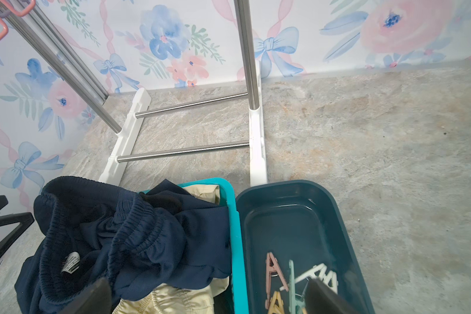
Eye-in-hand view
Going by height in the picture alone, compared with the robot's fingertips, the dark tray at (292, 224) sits higher.
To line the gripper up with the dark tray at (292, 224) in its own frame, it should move 14.6 centimeters right and 14.8 centimeters down.
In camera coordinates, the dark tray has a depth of 36.6 centimeters.
